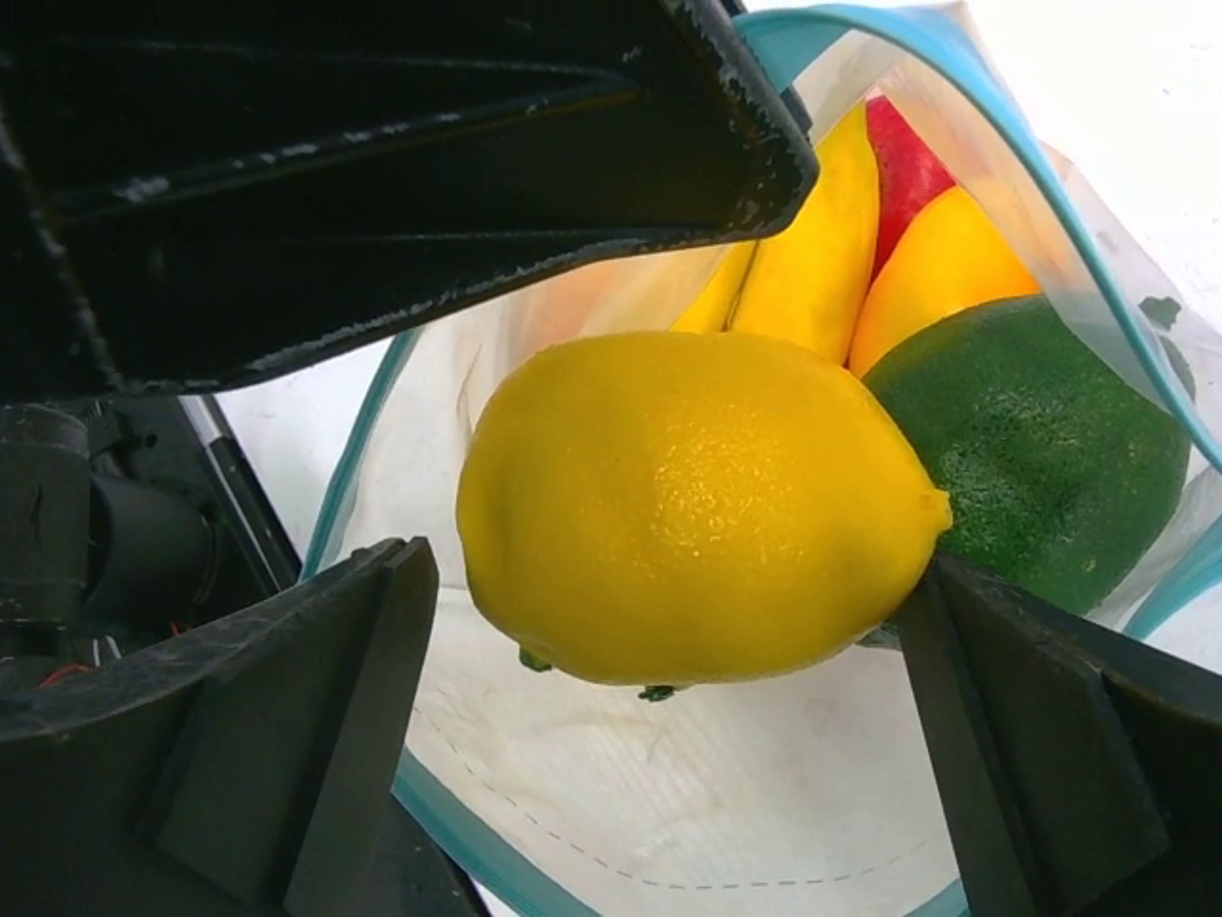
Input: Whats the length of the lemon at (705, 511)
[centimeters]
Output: about 7.7 centimetres
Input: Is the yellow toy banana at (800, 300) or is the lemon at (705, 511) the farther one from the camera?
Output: the yellow toy banana
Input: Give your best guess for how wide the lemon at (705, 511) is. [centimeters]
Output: about 5.2 centimetres
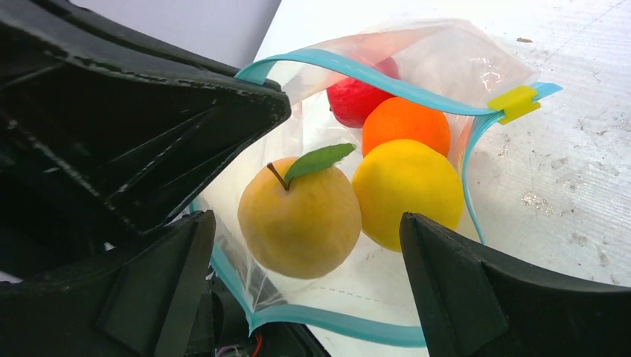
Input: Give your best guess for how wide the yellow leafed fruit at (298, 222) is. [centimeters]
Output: about 7.5 centimetres
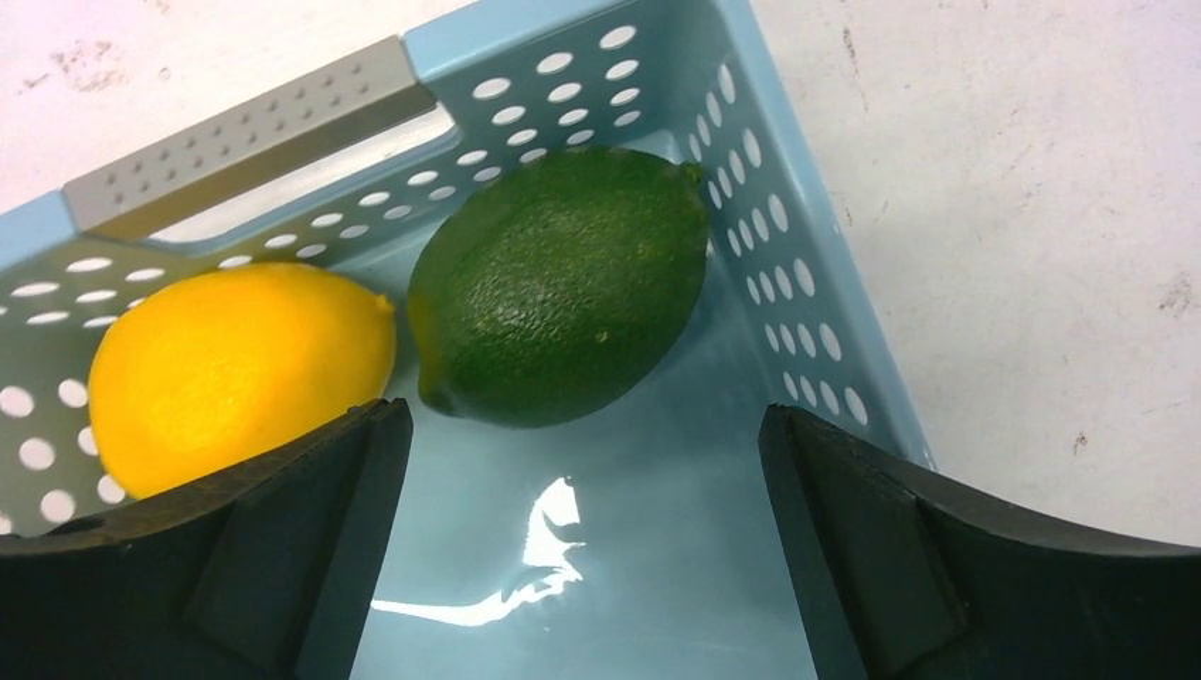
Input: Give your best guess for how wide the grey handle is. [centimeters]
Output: about 1.6 centimetres
